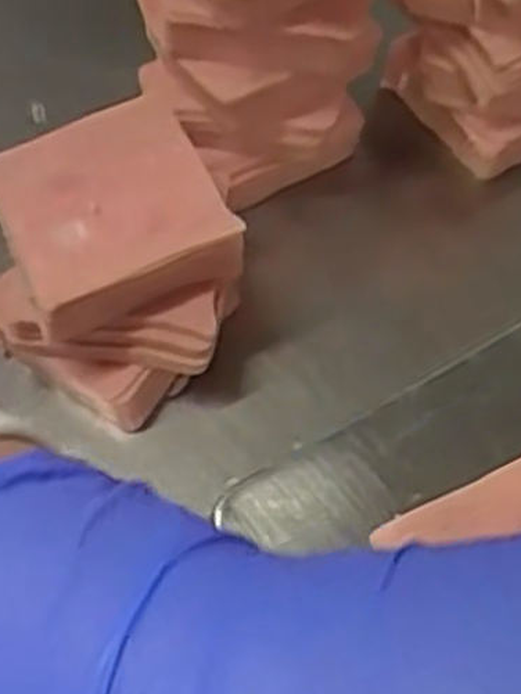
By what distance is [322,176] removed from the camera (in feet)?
1.883

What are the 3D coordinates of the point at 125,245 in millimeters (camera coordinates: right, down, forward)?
(-58, -43, 430)

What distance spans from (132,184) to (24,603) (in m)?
0.308

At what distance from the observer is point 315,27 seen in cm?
46.4

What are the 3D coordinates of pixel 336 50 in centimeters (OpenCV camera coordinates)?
(3.5, -13.9, 47.5)

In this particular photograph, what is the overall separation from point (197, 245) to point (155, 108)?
0.263 feet

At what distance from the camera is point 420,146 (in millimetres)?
586

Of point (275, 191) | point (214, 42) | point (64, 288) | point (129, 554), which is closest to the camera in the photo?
point (129, 554)

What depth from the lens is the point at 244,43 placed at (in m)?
0.475

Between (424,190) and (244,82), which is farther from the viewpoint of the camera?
(424,190)

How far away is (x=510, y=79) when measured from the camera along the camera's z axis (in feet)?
1.682

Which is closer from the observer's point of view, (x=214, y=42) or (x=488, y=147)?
(x=214, y=42)

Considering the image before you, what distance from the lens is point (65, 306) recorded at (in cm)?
42.1

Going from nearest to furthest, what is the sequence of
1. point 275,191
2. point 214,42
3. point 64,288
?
point 64,288
point 214,42
point 275,191

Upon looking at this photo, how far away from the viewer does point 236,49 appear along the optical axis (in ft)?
1.569

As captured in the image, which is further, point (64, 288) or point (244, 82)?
point (244, 82)

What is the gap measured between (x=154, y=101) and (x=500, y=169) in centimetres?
20.7

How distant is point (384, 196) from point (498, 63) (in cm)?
10.5

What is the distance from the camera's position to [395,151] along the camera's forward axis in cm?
58.9

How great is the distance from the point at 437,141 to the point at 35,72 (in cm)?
23.8

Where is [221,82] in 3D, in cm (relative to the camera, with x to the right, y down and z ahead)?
(-1.9, -12.9, 49.2)

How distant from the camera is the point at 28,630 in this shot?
15.8cm

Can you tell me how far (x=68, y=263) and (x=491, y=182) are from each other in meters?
0.259
